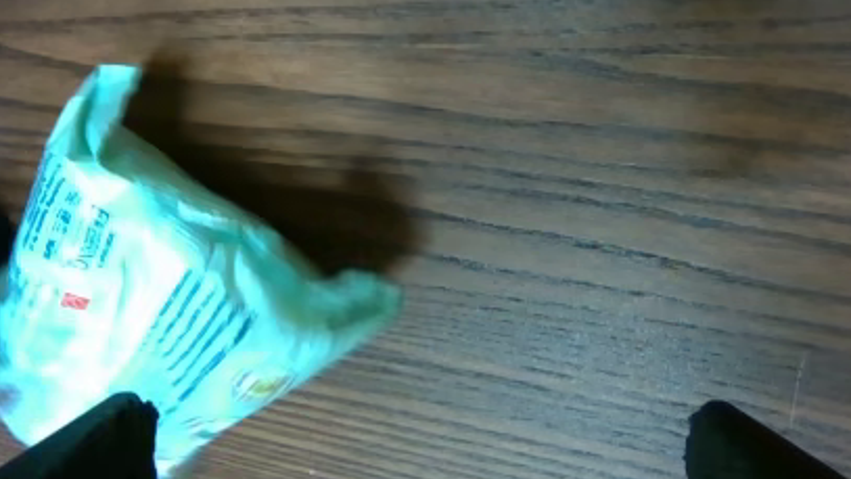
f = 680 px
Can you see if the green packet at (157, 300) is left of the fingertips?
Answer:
yes
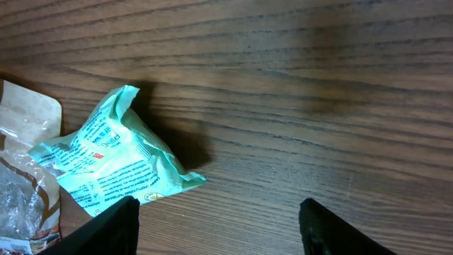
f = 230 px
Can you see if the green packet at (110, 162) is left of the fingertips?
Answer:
yes
